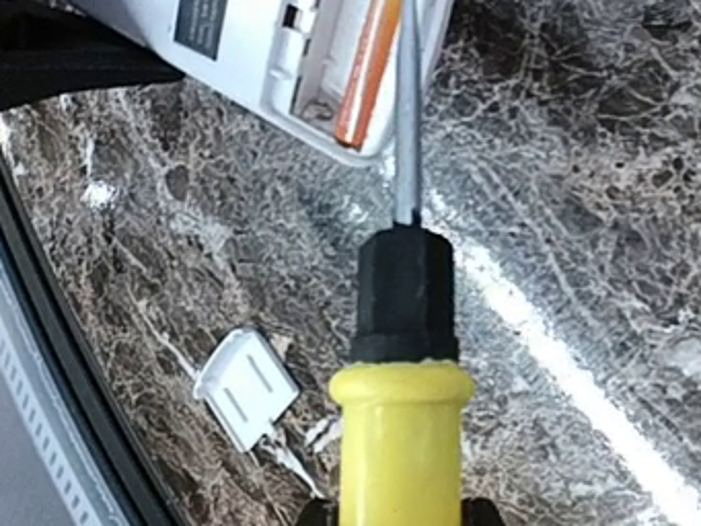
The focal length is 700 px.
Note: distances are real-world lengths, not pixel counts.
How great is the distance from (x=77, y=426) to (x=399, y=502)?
0.36m

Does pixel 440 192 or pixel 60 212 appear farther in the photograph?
pixel 60 212

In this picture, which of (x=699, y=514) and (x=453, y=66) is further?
(x=453, y=66)

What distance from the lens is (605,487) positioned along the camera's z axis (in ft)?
0.62

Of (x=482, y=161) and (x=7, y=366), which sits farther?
(x=7, y=366)

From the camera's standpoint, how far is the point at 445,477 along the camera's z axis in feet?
0.27

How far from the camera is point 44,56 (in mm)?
171

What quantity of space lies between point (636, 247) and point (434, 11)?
0.08 m

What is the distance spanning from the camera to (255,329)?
0.27 m

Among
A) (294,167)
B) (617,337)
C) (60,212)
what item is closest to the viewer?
(617,337)

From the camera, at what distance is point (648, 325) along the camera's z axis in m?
0.17

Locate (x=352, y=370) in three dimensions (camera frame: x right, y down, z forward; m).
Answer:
(0.000, 0.013, 0.087)

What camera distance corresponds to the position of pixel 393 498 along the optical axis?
8.1 centimetres

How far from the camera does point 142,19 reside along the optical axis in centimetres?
17.7

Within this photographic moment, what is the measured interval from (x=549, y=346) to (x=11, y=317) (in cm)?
36.2

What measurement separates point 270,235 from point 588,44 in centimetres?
13.6

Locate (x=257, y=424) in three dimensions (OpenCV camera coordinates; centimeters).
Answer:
(-3.7, 6.5, 27.9)

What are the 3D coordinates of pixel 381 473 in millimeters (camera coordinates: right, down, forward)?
(3, 25, 82)

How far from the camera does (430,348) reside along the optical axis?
8.6 centimetres

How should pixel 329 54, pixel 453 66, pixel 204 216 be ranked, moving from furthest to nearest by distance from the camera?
1. pixel 204 216
2. pixel 453 66
3. pixel 329 54

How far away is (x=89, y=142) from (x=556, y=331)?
254 mm

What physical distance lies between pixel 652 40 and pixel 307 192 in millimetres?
128

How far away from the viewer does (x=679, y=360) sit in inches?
6.68
